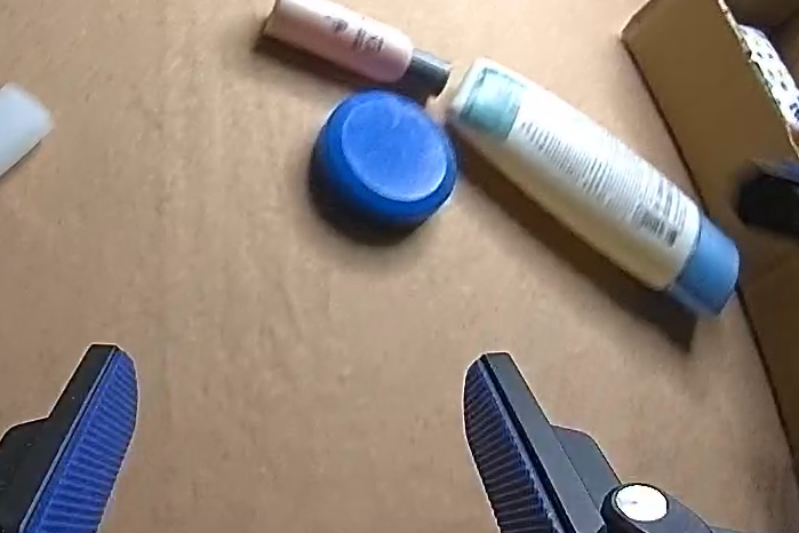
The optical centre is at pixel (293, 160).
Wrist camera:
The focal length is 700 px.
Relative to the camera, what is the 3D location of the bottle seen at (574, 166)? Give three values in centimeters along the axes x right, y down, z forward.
[10.3, -0.3, 24.7]
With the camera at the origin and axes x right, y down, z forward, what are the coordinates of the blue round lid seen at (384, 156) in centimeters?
[2.8, -0.6, 23.2]
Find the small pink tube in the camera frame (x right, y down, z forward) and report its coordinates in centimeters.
[0.3, -5.4, 24.7]
